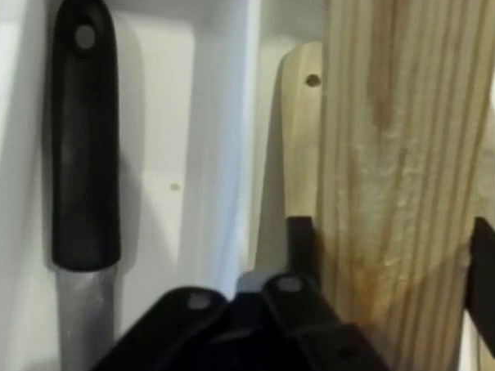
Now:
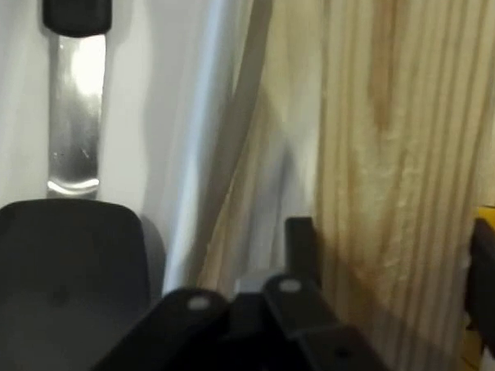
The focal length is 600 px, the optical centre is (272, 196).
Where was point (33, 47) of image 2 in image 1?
[41, 287]
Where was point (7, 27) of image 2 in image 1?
[16, 269]
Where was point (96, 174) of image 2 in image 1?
out of view
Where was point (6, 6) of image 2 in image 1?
[16, 249]
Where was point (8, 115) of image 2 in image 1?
[15, 359]
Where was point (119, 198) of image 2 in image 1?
out of view
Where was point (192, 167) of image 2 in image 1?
out of view
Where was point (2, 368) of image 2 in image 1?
out of view
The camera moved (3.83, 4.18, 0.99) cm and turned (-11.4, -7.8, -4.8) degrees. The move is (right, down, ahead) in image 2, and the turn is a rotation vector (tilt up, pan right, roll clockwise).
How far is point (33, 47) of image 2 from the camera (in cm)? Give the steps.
In image 1: (41, 287)
Lens distortion: small
Corrected for the turn = (41, 287) rotated by (11.4, 7.8, 4.8) degrees = (131, 150)
Parallax in y = 150 - 47 = 103 px
Pixels from centre = 150 - 196 = -46 px
Depth = (focal length × move down - pixels from centre × move ahead) / parallax = (600 × 4.18 - (-46) × 0.99) / 103 = (2508 - (-45.54)) / 103 = 2553.54 / 103 = 24.8 cm
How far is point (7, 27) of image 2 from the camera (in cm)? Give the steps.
In image 1: (16, 269)
Lens distortion: small
Corrected for the turn = (16, 269) rotated by (11.4, 7.8, 4.8) degrees = (108, 131)
Parallax in y = 131 - 27 = 104 px
Pixels from centre = 131 - 196 = -65 px
Depth = (focal length × move down - pixels from centre × move ahead) / parallax = (600 × 4.18 - (-65) × 0.99) / 104 = (2508 - (-64.35)) / 104 = 2572.35 / 104 = 24.7 cm
